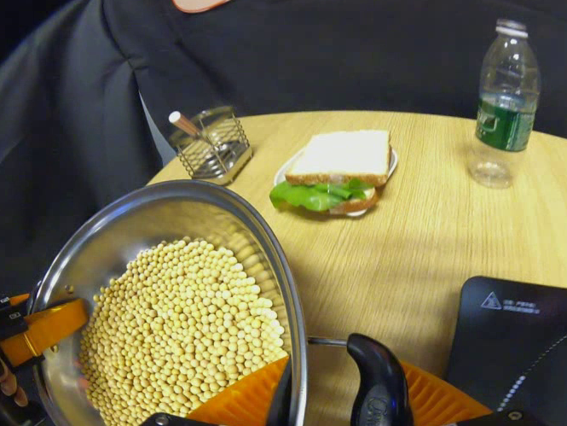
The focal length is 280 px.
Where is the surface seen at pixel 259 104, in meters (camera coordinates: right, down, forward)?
(-0.067, -0.309, 0.657)

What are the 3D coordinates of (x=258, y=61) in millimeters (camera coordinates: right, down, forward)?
(-71, -394, 556)

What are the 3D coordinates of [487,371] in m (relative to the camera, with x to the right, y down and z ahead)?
(0.113, 0.097, 0.102)

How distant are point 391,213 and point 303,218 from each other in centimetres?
8.8

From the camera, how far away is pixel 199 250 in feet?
0.745

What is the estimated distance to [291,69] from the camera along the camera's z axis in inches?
21.65

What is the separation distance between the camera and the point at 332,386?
151 millimetres

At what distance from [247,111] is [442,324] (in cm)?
68.7

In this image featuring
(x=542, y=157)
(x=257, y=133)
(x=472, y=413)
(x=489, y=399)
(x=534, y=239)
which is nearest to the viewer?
(x=472, y=413)

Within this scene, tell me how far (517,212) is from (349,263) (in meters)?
0.179

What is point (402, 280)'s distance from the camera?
196mm

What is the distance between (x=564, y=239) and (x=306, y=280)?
0.251 meters

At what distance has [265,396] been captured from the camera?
0.087 metres

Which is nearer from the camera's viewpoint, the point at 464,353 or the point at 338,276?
the point at 464,353

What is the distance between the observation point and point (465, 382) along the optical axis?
0.337 ft

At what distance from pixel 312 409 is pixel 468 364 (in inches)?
4.25

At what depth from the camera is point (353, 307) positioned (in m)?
0.192

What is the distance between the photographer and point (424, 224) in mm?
232

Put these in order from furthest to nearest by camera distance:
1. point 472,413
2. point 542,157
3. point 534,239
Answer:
point 542,157, point 534,239, point 472,413

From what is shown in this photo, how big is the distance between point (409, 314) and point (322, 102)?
1.801ft

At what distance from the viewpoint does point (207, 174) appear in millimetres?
414
